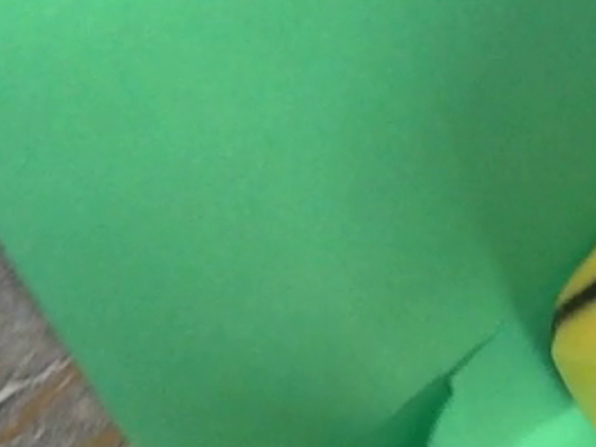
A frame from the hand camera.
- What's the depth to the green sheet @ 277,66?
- Close to 9.9cm.
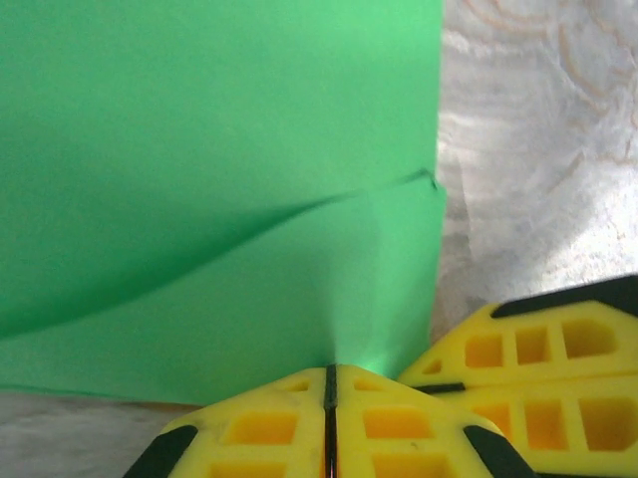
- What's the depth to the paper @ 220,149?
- Close to 5.9cm.
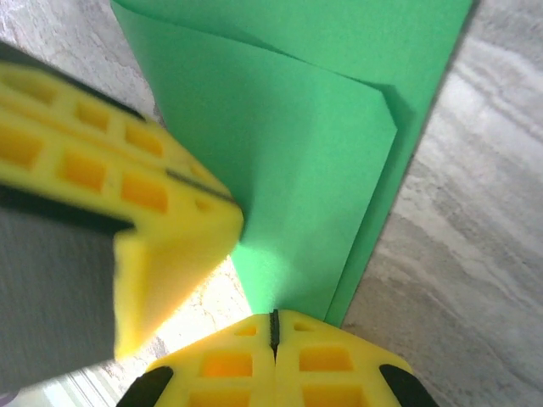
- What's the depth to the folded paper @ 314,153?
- Close to 7.0cm.
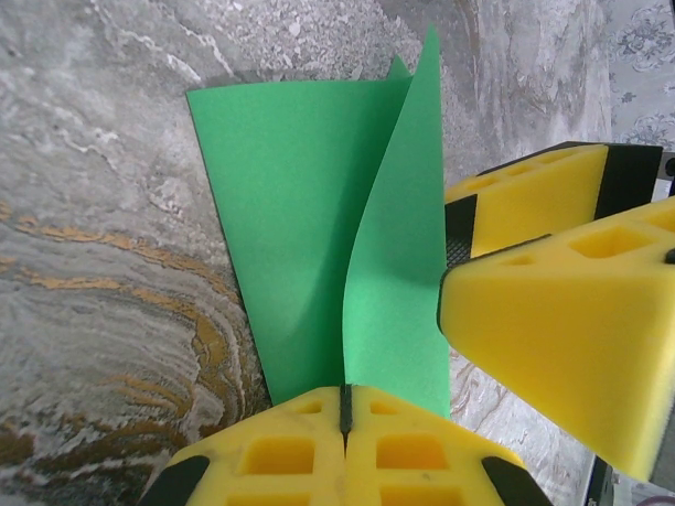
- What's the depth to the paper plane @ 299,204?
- Close to 9.1cm.
